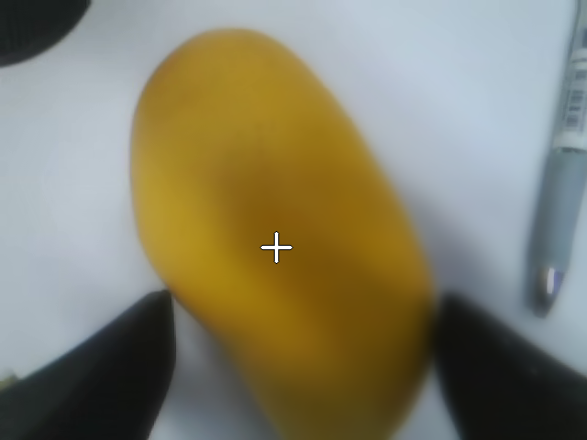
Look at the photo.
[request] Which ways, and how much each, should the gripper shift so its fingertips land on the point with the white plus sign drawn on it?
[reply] Left 0.006 m / up 0.030 m / back 0.015 m.
